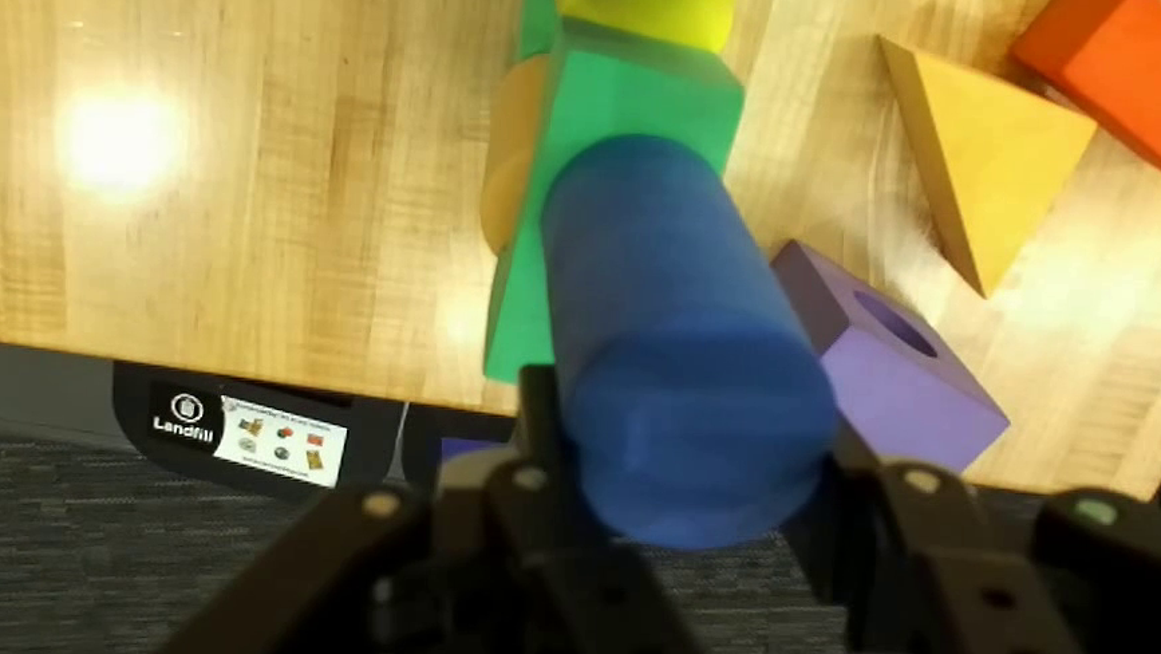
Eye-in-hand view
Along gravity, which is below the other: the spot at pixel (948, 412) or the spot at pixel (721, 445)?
spot at pixel (948, 412)

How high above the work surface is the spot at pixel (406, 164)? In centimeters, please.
0.0

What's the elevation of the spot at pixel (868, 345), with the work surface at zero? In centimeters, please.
7.8

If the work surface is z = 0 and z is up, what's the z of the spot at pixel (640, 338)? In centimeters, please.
26.1

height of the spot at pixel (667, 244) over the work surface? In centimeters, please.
23.7

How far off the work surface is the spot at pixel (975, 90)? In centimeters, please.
4.1

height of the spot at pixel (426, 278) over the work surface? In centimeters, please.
0.0

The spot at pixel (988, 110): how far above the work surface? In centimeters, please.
4.1

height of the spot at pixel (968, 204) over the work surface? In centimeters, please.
4.0

